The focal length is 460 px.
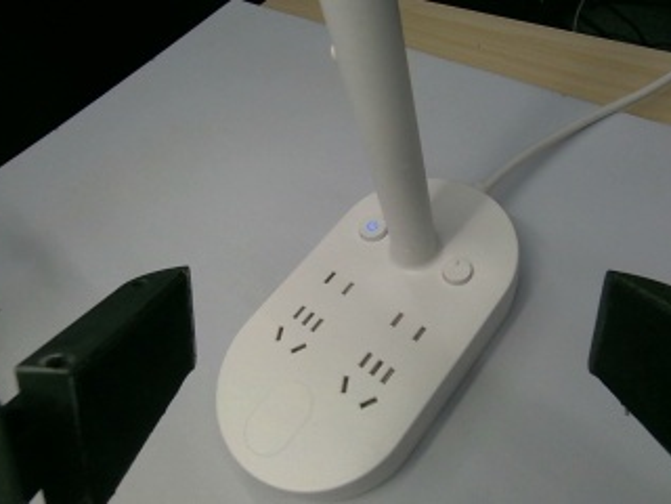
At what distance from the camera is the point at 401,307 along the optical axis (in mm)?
216

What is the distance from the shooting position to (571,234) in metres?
0.246

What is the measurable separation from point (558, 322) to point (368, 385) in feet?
0.332

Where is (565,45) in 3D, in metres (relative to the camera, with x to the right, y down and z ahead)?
(0.183, -0.165, 0.357)

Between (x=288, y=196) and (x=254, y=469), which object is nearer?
(x=254, y=469)

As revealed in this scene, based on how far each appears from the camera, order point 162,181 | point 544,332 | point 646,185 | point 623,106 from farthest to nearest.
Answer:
point 162,181 → point 623,106 → point 646,185 → point 544,332

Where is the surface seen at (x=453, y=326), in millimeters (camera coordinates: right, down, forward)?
(53, 34, 204)

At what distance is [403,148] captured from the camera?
16.7cm

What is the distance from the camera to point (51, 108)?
1.796 feet

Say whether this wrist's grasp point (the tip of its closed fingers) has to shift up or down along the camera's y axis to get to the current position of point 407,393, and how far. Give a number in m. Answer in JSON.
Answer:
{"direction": "down", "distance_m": 0.054}

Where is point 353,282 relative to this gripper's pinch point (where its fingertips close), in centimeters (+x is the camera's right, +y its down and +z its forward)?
(-0.2, 0.9, 11.9)

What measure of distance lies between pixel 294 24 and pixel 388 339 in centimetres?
37.5

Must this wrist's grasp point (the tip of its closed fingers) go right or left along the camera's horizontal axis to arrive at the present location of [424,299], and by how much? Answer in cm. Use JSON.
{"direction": "right", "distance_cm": 3.1}

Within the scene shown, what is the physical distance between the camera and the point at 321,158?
1.102 ft

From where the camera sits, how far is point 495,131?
303 millimetres

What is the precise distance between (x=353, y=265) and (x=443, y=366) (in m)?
0.070

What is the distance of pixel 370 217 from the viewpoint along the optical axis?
0.824 feet

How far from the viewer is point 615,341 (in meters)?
0.086

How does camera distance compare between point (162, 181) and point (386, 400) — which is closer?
point (386, 400)

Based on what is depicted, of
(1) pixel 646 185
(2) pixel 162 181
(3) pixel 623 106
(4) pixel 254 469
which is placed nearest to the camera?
(4) pixel 254 469

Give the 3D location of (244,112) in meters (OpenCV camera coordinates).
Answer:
(-0.079, -0.121, 0.397)

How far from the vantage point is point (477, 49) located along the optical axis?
1.248ft

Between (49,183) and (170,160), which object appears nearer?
(170,160)

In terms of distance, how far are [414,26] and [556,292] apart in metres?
0.303

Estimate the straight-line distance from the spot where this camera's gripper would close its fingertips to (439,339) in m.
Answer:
0.102

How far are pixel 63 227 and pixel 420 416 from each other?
0.331 m

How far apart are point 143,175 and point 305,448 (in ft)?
0.935
